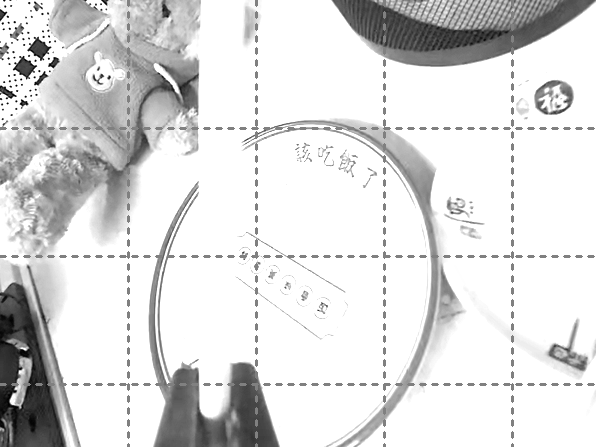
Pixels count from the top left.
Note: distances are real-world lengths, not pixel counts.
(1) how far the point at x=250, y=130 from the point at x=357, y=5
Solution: Straight-line distance, the point at x=250, y=130 to the point at x=357, y=5: 12.8 centimeters.
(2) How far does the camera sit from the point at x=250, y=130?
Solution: The range from the camera to the point at x=250, y=130 is 39.2 centimeters.
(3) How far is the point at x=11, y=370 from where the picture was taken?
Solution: The camera sees the point at x=11, y=370 at a depth of 39.2 centimeters.
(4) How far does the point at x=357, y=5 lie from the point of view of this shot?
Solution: The point at x=357, y=5 has a depth from the camera of 31.6 centimeters.
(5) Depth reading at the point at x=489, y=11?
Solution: Looking through the camera, the point at x=489, y=11 is about 29.0 centimeters away.
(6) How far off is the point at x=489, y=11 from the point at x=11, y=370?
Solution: The Euclidean distance from the point at x=11, y=370 to the point at x=489, y=11 measures 44.1 centimeters.
